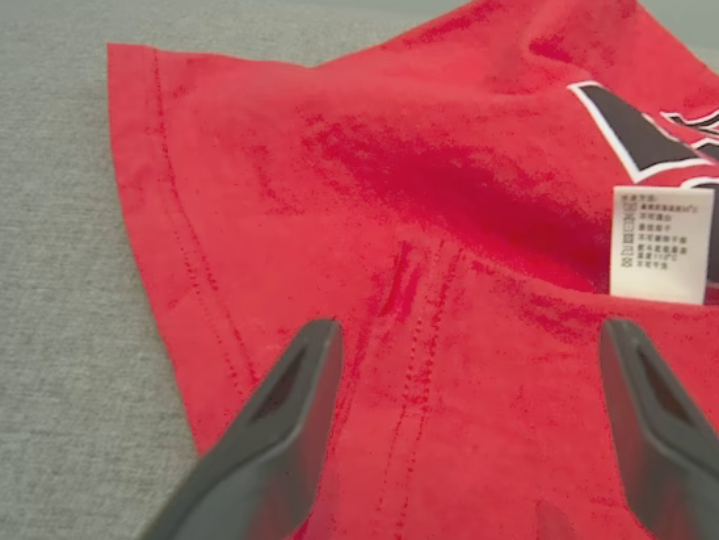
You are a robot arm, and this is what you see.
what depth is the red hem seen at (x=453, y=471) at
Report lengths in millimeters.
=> 141 mm
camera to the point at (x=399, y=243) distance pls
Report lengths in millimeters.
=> 187 mm
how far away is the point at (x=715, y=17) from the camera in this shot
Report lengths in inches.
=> 25.3 in
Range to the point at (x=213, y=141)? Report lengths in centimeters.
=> 22.2 cm
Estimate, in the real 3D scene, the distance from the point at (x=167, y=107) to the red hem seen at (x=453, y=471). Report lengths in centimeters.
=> 16.5 cm
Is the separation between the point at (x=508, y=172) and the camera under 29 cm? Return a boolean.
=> true
